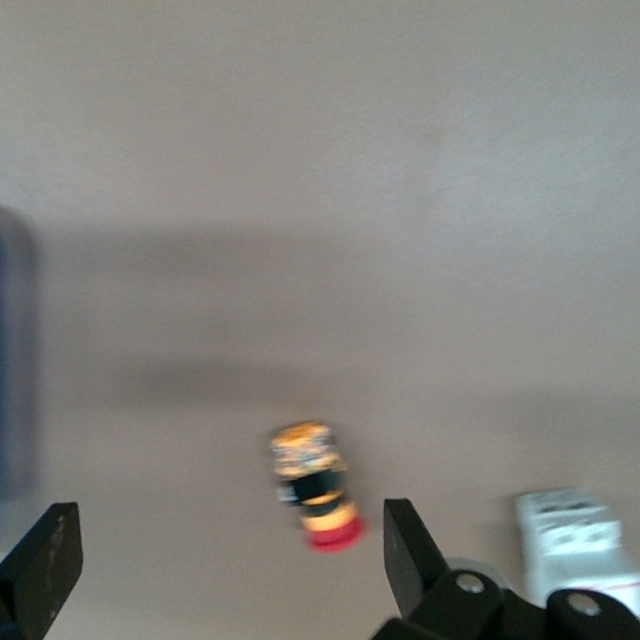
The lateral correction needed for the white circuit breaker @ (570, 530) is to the right.
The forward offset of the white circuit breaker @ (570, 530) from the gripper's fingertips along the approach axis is 11.8 centimeters.
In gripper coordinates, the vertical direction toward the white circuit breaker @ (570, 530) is down.
